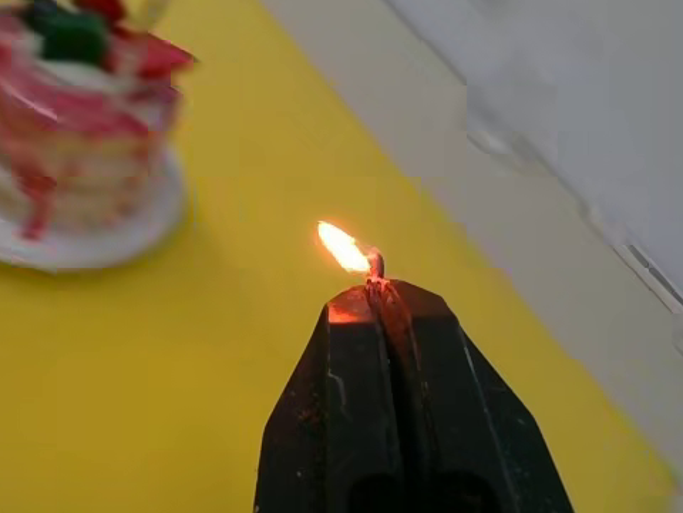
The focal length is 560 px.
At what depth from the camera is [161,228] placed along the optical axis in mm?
246

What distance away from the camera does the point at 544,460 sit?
0.065 m

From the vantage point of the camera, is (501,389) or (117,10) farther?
(117,10)

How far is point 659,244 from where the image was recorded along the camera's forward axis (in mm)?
616

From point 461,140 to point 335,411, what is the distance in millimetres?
540

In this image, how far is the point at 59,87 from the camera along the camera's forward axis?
188mm

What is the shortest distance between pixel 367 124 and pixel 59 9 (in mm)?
313

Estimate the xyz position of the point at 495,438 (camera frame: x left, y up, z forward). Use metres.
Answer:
(-0.018, -0.021, 0.064)

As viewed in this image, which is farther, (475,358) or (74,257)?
(74,257)

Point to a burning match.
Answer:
(374, 268)

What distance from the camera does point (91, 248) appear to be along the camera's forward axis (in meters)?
0.224

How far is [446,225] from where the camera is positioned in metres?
0.424

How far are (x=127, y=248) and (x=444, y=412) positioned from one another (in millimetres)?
199

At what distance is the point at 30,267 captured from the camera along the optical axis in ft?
0.692

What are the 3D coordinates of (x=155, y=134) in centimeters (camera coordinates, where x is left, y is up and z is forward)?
(7.2, 4.7, 21.0)

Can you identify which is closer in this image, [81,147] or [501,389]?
[501,389]

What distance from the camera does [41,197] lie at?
20.5 cm

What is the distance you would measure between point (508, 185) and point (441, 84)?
151 mm
